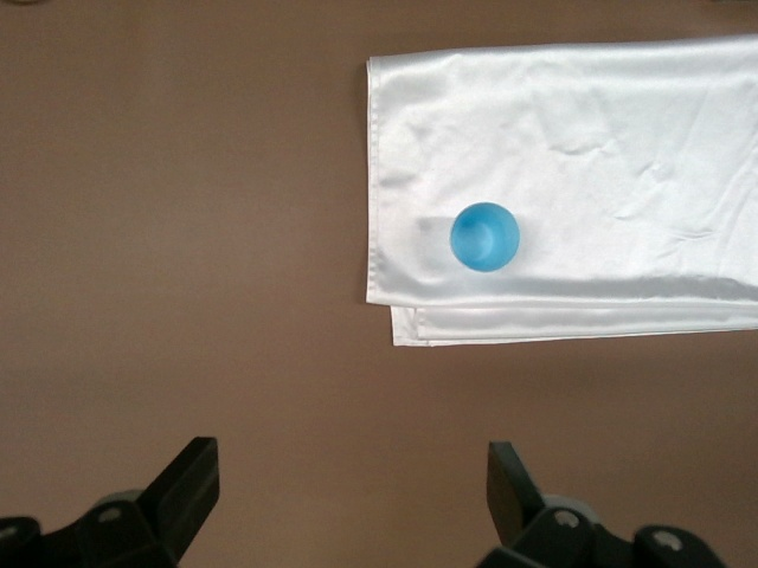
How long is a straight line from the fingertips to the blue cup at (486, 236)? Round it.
Around 36 cm, I'd say.
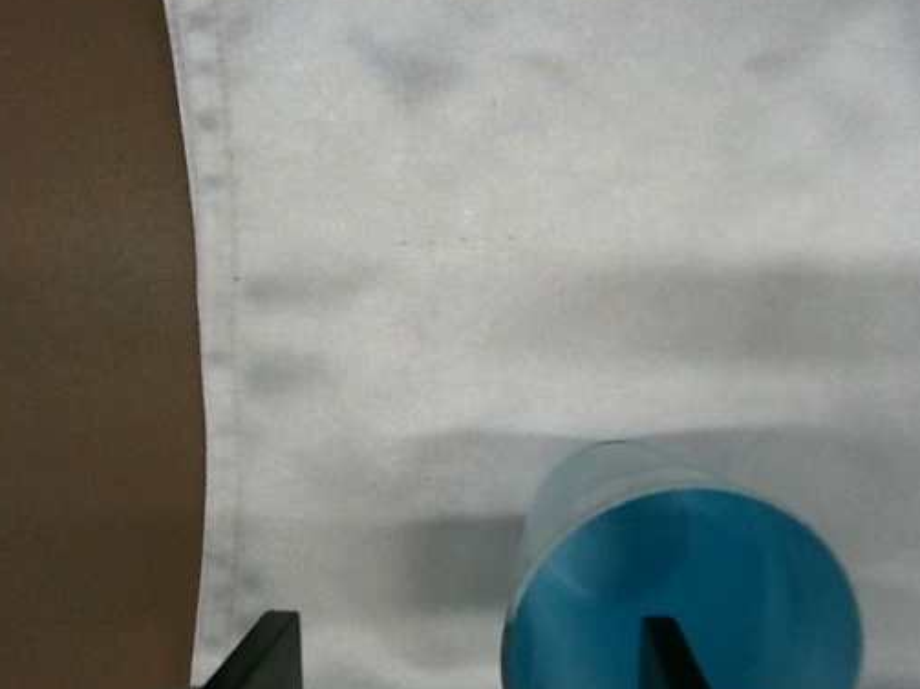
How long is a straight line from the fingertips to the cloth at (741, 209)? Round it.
Around 15 cm, I'd say.
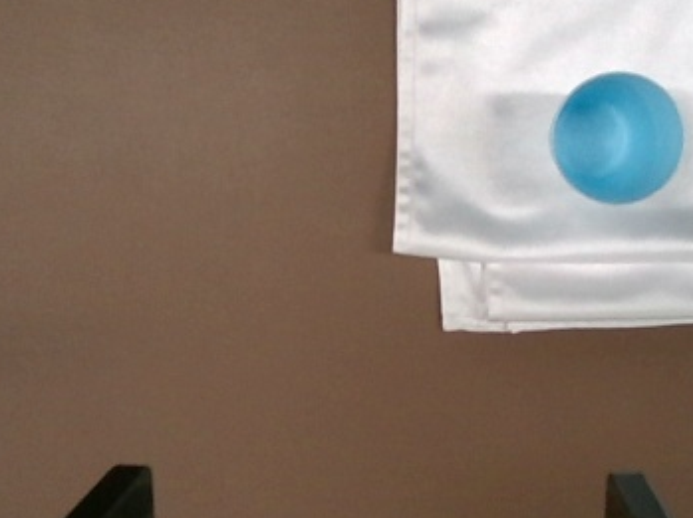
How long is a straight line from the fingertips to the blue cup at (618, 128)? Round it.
Around 31 cm, I'd say.
